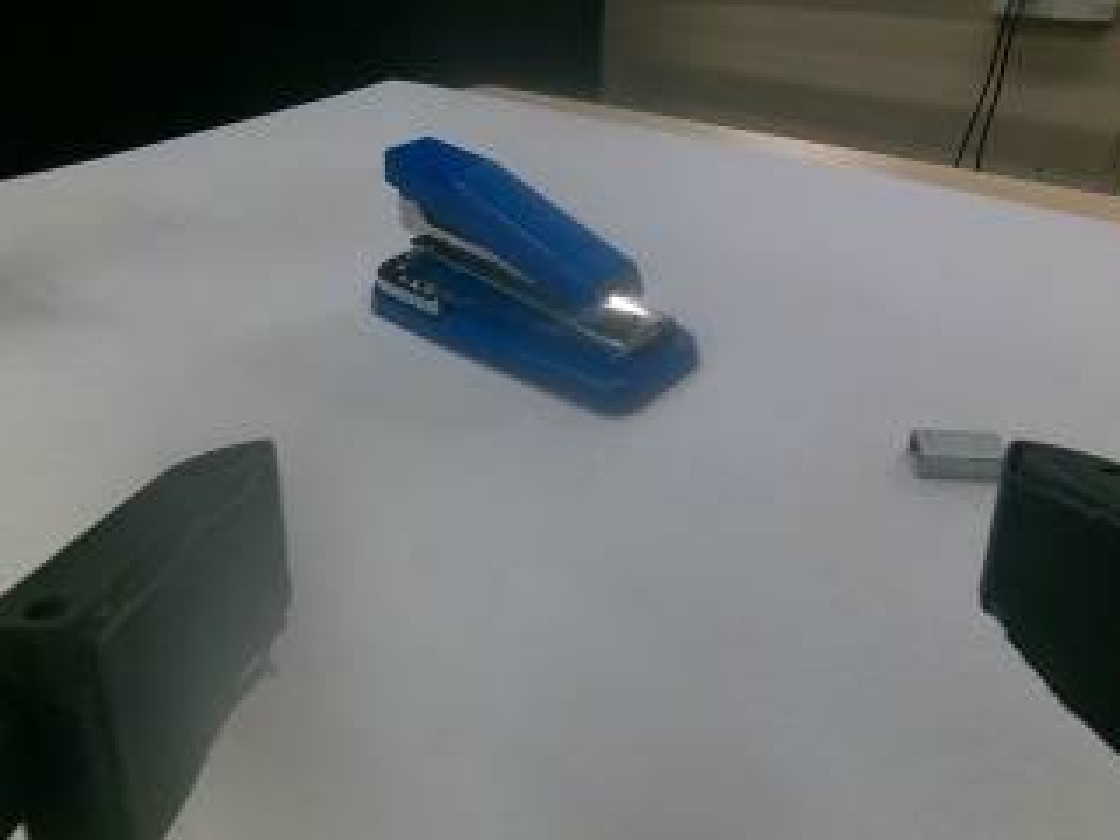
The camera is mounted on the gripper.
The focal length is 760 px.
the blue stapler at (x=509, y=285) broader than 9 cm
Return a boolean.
false

